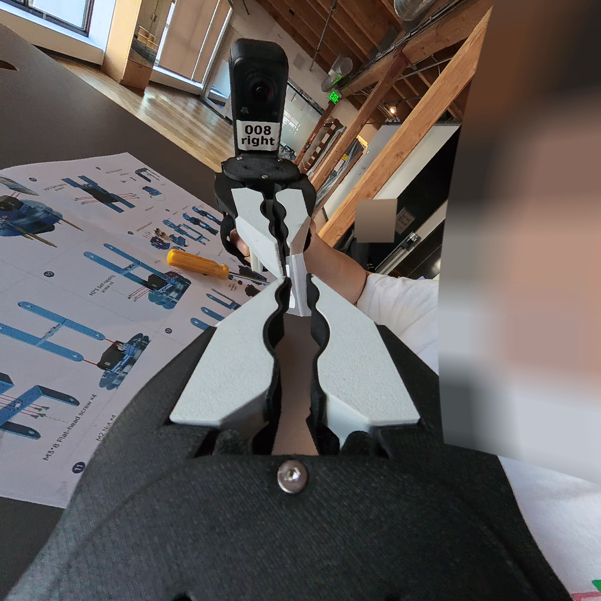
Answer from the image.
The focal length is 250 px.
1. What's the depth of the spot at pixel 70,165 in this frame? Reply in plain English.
Looks like 292 mm.
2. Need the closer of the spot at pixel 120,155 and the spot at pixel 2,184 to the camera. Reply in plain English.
Going with the spot at pixel 2,184.
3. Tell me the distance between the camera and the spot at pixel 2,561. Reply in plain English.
About 100 mm.
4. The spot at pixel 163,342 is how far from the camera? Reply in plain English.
It's 198 mm away.
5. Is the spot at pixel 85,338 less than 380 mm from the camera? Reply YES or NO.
YES.
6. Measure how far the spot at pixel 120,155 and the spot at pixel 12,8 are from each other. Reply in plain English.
Somewhere around 5326 mm.
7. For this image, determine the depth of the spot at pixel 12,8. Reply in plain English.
The spot at pixel 12,8 sits about 3049 mm away.
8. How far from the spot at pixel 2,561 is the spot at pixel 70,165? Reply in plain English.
Best guess: 356 mm.
